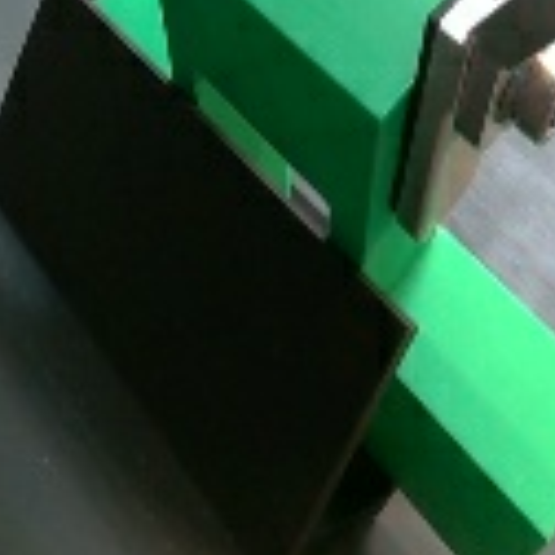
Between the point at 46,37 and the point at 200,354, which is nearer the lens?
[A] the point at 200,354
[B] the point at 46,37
[A] the point at 200,354
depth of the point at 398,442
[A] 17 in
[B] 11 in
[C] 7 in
[C] 7 in
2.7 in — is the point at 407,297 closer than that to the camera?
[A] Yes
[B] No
[B] No
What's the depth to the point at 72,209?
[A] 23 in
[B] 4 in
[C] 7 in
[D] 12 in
[C] 7 in
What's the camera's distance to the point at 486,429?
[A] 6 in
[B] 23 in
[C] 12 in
[A] 6 in
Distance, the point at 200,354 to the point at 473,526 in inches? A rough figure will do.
3 in.
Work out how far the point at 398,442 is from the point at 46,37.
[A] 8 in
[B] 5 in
[B] 5 in
